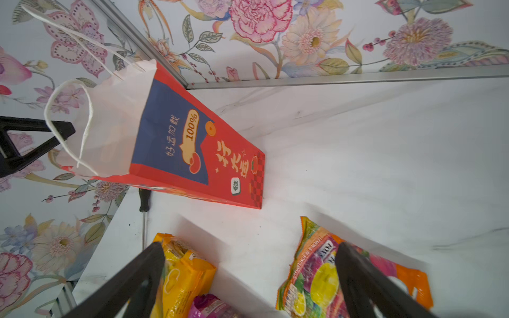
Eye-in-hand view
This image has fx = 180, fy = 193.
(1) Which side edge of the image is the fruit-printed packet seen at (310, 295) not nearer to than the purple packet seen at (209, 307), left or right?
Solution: Left.
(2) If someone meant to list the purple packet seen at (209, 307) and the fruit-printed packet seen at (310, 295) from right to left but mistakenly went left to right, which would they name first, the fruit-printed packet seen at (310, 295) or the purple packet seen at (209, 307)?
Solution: The purple packet.
